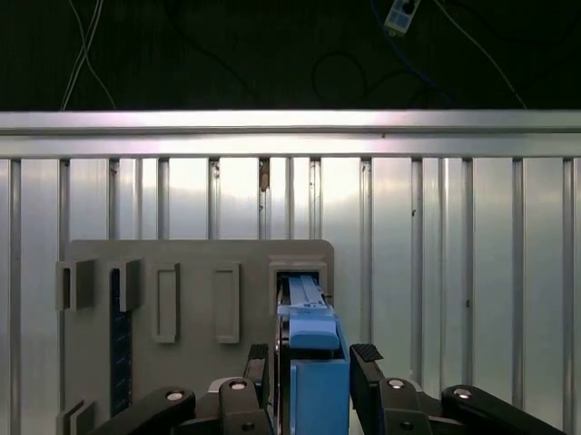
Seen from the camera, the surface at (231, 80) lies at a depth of 1121 mm.
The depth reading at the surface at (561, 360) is 277 mm.
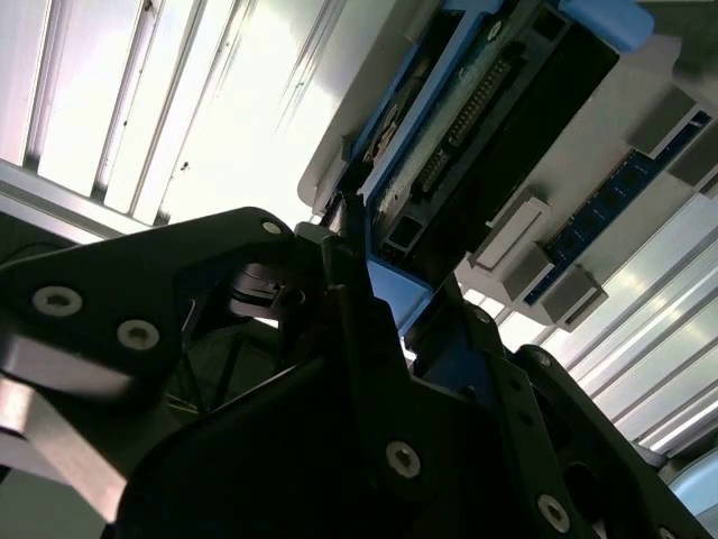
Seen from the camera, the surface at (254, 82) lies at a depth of 241 mm.
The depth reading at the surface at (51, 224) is 281 mm.
